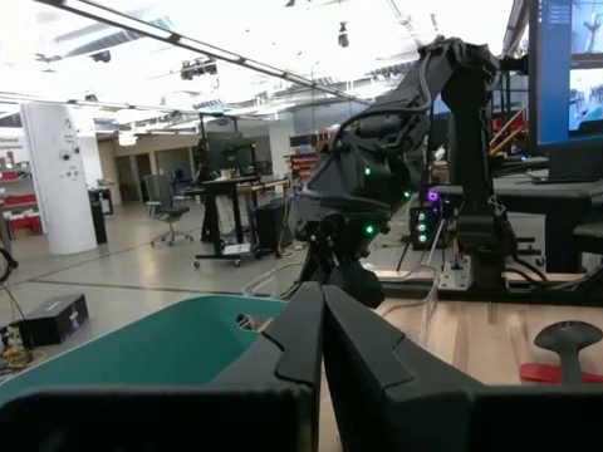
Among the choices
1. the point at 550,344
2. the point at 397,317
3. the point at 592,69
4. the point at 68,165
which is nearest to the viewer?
the point at 550,344

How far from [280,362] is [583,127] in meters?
0.901

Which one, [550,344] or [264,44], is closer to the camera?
[550,344]

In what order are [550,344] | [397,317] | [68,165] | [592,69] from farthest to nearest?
[68,165]
[592,69]
[397,317]
[550,344]

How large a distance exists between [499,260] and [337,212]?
0.288 meters

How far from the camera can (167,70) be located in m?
4.919

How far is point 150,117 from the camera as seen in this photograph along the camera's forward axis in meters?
5.071

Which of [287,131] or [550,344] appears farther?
[287,131]

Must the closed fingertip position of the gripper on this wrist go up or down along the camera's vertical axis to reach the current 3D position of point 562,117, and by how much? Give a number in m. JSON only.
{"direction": "up", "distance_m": 0.219}

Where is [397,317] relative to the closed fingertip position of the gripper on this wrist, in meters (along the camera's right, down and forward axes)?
(0.123, 0.102, 0.440)

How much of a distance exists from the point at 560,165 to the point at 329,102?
174.75 inches

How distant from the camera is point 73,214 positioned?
4.415 meters

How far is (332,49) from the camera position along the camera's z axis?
16.035 feet

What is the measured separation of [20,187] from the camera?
15.192 feet

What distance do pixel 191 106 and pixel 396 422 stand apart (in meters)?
5.463

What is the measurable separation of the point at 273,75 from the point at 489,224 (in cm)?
485.2

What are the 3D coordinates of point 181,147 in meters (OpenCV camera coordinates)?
(-1.573, -1.029, 5.271)

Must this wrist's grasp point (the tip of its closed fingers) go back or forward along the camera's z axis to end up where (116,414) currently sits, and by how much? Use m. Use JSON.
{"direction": "back", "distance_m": 0.075}

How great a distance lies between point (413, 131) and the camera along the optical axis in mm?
431

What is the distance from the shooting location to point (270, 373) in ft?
0.199

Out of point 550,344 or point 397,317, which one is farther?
point 397,317

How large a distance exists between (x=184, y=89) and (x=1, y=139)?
2.175 meters

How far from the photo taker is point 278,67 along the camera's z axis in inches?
193.32

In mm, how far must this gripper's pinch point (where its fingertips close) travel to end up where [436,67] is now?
434

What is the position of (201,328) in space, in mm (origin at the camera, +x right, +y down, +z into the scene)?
(-97, 99, 389)

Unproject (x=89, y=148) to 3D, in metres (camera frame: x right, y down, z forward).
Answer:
(-2.649, -0.968, 4.962)

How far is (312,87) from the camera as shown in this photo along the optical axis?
197.87 inches
